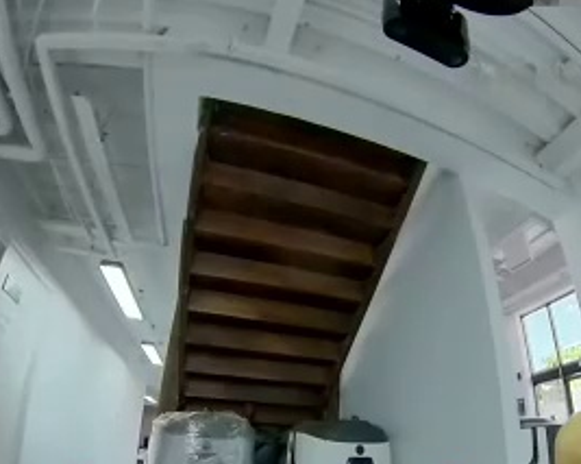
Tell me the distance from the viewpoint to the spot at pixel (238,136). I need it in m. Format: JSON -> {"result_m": 1.77}
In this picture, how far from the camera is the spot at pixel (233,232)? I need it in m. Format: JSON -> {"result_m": 1.96}
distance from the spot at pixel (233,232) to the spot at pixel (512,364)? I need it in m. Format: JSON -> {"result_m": 1.60}
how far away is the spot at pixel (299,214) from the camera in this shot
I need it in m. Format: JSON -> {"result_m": 2.03}
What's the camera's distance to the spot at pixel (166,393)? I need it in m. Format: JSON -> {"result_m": 2.24}
